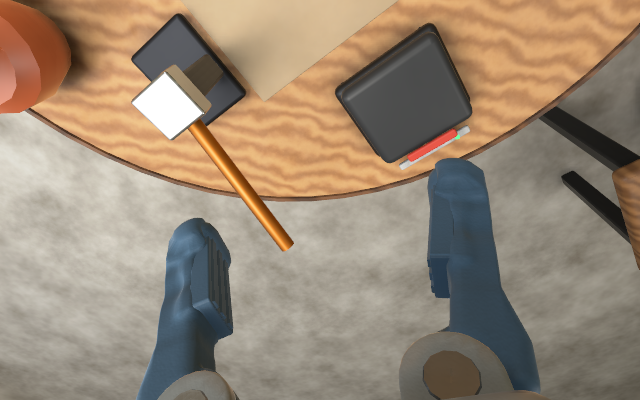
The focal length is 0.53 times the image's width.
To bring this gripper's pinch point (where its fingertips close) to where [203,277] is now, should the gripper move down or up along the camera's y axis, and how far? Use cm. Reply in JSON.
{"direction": "down", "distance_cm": 1.7}

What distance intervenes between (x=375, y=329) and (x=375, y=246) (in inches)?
28.86

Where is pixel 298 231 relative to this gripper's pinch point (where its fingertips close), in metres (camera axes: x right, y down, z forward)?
(-0.114, 0.161, 1.713)

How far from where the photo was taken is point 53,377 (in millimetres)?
2640

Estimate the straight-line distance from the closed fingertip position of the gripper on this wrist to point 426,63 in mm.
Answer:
481

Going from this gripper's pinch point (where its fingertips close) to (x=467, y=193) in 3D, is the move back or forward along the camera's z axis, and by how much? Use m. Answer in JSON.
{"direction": "back", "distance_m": 0.026}

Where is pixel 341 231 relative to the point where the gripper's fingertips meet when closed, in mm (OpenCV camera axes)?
(113, 161, 1712)

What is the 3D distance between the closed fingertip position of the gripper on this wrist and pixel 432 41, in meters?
0.48

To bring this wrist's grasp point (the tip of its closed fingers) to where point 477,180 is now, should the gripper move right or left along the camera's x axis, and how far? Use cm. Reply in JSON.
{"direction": "right", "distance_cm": 4.4}

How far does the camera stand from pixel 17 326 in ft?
7.52

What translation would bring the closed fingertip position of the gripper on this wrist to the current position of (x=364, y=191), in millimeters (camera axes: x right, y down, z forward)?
(94, -23, 619)

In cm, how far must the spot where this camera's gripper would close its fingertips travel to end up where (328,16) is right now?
52.5

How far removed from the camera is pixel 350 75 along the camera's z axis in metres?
0.61

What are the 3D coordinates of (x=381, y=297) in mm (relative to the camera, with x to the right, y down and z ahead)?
(376, 596, 2126)

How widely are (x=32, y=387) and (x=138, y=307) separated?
1468mm

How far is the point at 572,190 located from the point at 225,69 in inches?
65.35

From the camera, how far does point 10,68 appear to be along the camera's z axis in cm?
47.8

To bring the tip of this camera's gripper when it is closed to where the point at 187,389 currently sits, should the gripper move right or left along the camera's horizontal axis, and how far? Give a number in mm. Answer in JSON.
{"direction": "left", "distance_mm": 28}

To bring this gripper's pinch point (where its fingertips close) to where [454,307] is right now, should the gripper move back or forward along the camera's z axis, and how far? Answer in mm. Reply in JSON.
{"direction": "back", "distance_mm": 51}

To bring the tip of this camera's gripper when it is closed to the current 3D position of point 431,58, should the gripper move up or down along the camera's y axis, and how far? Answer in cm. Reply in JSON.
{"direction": "up", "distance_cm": 21.6}
